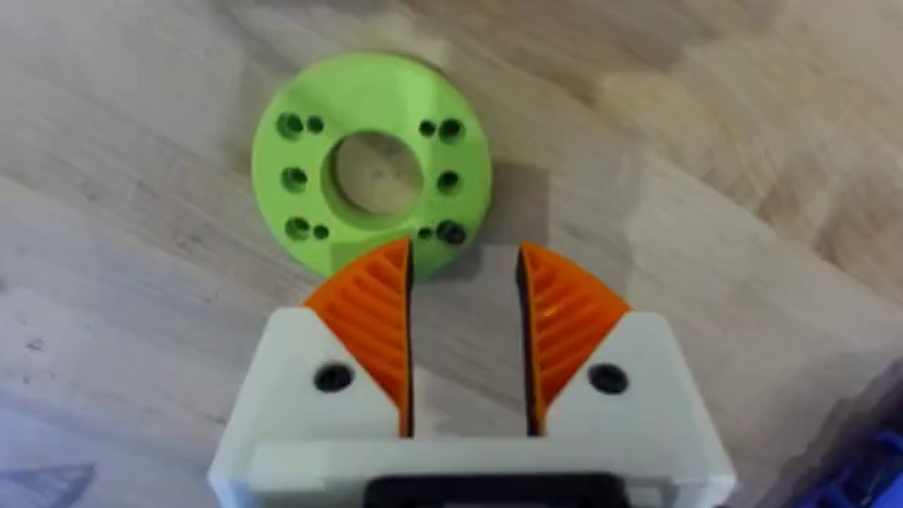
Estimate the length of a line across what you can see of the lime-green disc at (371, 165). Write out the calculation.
Actual size ≈ 8.4 cm
Edge pixels: (253, 165), (490, 165)
Size in the image = 490 − 253 = 237 px
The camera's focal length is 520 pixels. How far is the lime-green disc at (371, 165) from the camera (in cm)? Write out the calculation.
Distance from the camera = focal length × actual size / size in the image = 520 × 8.4 / 237 = 18.4 cm
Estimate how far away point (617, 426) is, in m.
0.10
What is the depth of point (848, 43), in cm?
19.5
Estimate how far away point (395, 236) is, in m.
0.20
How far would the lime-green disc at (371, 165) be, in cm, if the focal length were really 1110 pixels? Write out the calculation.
Distance from the camera = focal length × actual size / size in the image = 1110 × 8.4 / 237 = 39.3 cm
